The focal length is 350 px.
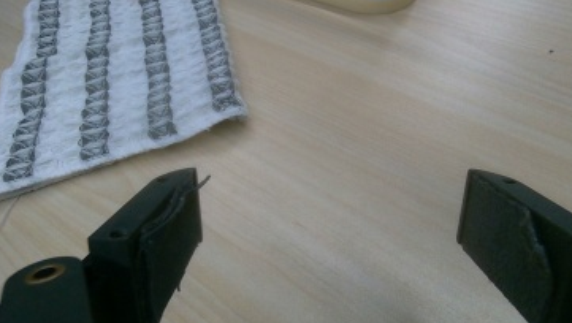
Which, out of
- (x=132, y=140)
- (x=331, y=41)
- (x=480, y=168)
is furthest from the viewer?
(x=331, y=41)

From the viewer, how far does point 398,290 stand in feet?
0.423

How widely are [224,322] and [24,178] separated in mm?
124

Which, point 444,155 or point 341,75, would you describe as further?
point 341,75

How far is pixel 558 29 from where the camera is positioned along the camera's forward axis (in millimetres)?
201

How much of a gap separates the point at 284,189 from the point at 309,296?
1.94 inches

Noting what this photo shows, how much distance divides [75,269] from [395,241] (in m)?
0.114

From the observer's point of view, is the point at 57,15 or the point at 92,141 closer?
the point at 92,141

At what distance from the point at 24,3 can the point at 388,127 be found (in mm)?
300

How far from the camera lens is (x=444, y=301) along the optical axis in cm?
12.5

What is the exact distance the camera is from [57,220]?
163 mm

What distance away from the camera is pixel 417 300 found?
0.126 metres

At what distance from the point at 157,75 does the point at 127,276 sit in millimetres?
166

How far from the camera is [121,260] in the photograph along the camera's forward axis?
0.063 m

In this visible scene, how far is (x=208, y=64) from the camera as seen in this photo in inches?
8.01

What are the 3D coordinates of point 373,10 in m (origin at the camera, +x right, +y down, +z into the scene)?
(0.058, -0.100, 0.225)

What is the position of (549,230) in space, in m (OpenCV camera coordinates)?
(0.052, 0.014, 0.066)

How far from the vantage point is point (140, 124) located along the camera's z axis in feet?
0.610

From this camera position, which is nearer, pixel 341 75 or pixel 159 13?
pixel 341 75

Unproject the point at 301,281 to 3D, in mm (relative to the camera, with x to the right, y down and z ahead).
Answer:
(6, 47, 135)

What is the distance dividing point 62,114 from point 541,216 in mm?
220

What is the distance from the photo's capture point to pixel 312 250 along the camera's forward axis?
0.141 meters

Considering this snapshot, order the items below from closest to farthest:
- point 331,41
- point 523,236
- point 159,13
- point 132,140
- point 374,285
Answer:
point 523,236 < point 374,285 < point 132,140 < point 331,41 < point 159,13
